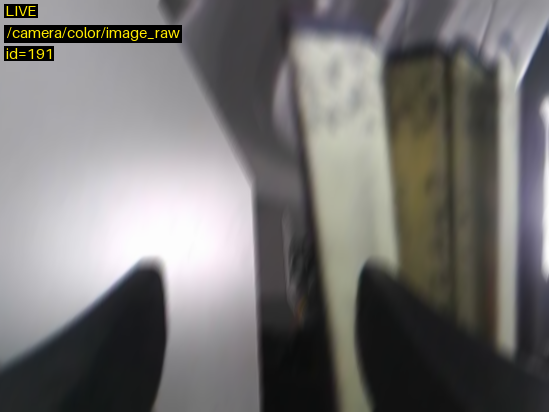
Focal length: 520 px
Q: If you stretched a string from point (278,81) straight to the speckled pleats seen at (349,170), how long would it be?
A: 161.4 cm.
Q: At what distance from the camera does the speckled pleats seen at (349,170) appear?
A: 13.9 cm.
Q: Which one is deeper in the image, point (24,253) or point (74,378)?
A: Point (24,253).
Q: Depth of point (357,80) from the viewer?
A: 14.0 cm.
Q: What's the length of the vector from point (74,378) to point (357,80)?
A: 10.2 cm.
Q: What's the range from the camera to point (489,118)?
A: 16.4 cm.
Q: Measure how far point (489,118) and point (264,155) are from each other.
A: 192.5 cm.
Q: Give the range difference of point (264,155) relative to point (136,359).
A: 198.2 cm.
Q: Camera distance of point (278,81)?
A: 170.2 cm.
